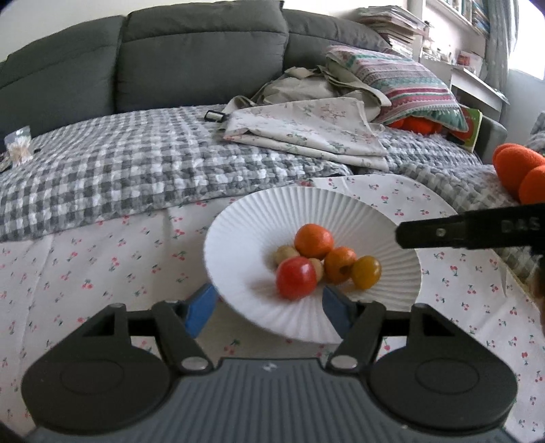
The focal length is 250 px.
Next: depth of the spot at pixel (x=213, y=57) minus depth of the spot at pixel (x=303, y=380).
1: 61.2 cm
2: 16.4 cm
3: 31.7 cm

1

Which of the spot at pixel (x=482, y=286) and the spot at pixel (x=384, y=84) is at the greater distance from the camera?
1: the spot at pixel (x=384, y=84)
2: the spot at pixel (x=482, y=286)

1

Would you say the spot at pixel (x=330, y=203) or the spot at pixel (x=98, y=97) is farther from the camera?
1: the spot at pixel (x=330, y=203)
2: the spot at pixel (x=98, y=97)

2

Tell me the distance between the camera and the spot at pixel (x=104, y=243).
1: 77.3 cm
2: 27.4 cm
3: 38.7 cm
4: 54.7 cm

2

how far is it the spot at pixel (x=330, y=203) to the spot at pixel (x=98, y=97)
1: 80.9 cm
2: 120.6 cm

1

